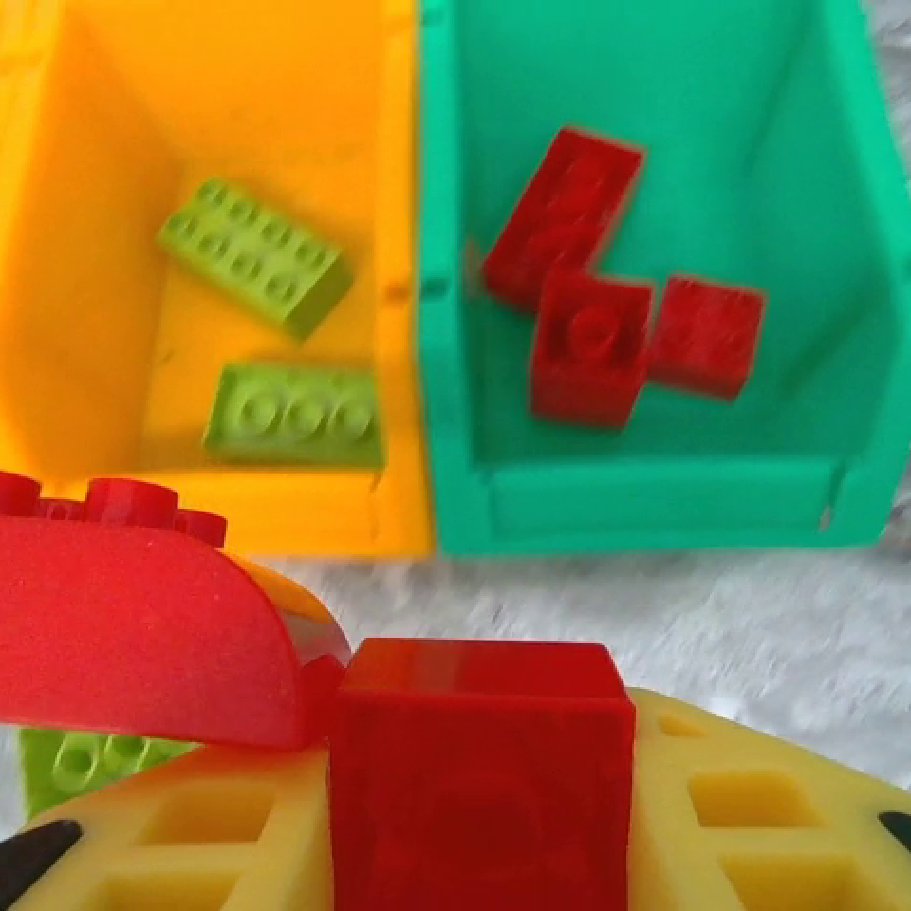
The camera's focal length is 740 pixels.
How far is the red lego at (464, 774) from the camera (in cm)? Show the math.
True size ≈ 2.7 cm
Opposite edges: (329, 774), (631, 774)
Apparent size = 631 - 329 = 302 px
Depth = focal length × true size / apparent size = 740 × 2.7 / 302 = 6.6 cm
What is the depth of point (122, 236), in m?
0.25
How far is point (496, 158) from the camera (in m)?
0.28
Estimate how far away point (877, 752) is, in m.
0.21
